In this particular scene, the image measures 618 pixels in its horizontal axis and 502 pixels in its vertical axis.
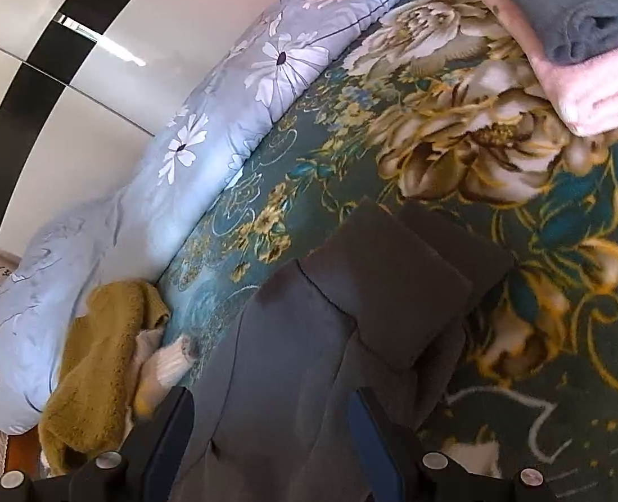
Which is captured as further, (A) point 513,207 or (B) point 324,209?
(B) point 324,209

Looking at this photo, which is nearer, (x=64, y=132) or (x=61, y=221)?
(x=61, y=221)

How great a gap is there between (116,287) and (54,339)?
374mm

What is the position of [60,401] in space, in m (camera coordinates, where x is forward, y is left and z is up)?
(0.349, 0.336, -0.196)

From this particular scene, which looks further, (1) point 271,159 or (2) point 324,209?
(1) point 271,159

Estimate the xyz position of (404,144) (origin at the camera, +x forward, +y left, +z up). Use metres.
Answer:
(0.288, -0.085, 0.095)

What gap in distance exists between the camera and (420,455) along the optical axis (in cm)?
7.3

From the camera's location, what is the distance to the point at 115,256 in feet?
2.094

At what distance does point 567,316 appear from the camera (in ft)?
0.449

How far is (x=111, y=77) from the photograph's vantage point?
4.216 ft

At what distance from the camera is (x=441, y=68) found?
304 mm

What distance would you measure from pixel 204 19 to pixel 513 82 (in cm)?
156.6

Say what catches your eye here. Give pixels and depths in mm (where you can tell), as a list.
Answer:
- teal floral bedspread (571,328)
- blue quilt (172,176): 593 mm
- mustard sweater (99,373): 372 mm

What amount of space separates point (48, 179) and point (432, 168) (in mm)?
1820

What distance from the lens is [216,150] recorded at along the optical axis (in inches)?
19.92

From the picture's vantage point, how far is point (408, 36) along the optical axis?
0.376m

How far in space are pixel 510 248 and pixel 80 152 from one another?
1795 millimetres

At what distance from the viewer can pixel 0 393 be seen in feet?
2.198
